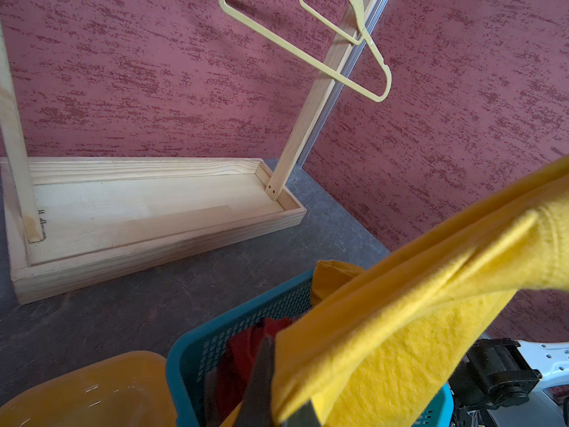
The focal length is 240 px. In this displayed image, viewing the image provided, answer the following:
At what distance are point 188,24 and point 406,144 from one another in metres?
0.68

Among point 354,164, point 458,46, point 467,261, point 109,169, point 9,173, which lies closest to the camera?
point 467,261

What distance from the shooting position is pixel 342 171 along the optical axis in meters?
0.94

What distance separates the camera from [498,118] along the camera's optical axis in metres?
0.64

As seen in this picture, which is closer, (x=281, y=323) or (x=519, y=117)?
(x=281, y=323)

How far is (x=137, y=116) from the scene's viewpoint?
505 millimetres

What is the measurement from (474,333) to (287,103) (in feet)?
2.53

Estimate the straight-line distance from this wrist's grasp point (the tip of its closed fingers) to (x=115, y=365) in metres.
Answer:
0.26

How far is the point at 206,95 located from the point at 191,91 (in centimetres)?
4.1

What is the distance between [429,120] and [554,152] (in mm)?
281

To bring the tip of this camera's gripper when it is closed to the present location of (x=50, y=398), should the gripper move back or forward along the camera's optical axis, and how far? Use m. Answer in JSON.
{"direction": "forward", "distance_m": 0.127}

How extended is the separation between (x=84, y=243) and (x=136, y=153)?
255mm

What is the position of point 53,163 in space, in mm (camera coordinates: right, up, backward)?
(-410, 84, -409)

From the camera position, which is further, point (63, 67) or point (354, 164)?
point (354, 164)

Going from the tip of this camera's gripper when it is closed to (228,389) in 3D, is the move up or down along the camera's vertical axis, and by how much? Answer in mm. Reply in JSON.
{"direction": "down", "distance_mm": 138}

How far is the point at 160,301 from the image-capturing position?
37.9cm

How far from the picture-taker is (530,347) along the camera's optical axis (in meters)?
0.44

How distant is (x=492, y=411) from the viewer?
53.0 cm

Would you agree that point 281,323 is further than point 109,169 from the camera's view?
No

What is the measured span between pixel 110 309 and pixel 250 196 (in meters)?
0.42

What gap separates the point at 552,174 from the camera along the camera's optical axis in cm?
10.0

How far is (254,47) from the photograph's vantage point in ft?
1.90

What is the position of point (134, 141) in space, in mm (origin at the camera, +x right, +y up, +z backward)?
(-345, 156, -537)

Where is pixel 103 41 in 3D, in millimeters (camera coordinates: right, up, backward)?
(-306, 272, -391)

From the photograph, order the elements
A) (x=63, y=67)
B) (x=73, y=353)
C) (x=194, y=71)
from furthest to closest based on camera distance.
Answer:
1. (x=194, y=71)
2. (x=63, y=67)
3. (x=73, y=353)

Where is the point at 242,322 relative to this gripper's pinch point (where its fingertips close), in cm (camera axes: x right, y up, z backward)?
(-5.4, -8.7, -22.5)

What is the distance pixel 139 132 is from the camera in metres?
0.53
